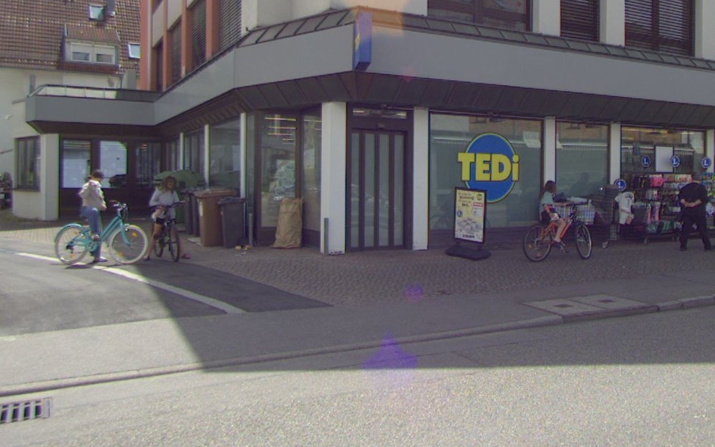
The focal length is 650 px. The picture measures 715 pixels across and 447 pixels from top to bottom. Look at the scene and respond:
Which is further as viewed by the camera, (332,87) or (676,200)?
(676,200)

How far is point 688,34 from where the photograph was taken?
1535 cm

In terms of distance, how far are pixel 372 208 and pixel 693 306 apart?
18.3 ft

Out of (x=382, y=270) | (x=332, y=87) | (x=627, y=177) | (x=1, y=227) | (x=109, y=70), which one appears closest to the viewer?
(x=382, y=270)

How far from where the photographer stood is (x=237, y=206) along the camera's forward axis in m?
12.6

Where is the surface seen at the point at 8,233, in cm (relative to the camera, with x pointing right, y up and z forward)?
(-822, -19, 1622)

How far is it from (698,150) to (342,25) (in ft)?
33.5

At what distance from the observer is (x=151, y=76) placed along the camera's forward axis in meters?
24.6

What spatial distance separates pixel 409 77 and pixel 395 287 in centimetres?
366

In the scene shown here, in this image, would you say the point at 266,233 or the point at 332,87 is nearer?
the point at 332,87

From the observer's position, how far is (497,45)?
1126cm

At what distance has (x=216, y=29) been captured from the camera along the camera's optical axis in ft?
51.7

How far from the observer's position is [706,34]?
600 inches

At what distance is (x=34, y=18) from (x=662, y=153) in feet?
116

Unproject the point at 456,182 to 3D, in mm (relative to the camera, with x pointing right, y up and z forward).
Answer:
(1746, 687, 11264)

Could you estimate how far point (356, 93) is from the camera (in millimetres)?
10661

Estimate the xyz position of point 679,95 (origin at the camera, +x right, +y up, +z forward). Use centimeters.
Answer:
(693, 264, 1341)

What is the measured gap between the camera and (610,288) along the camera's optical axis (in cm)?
909

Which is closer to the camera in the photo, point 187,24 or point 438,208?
point 438,208

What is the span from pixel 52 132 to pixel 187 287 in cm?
1441

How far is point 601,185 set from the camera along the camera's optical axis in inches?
540

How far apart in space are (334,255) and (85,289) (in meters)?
4.00

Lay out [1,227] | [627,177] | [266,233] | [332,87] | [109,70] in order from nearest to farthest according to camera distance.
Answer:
[332,87]
[266,233]
[627,177]
[1,227]
[109,70]
